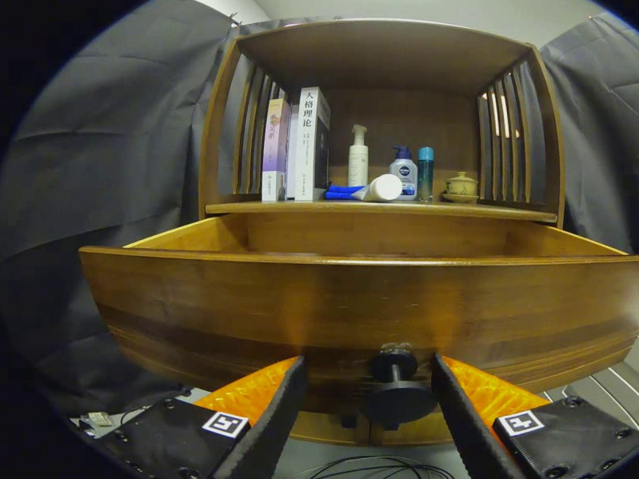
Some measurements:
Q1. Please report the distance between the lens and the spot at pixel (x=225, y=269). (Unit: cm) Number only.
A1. 13.8

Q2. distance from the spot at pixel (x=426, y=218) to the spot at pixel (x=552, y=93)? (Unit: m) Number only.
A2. 0.350

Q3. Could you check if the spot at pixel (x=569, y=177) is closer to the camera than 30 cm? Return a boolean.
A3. False

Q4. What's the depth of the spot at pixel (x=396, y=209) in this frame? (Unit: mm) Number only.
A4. 317

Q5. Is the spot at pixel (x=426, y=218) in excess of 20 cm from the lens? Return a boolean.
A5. True

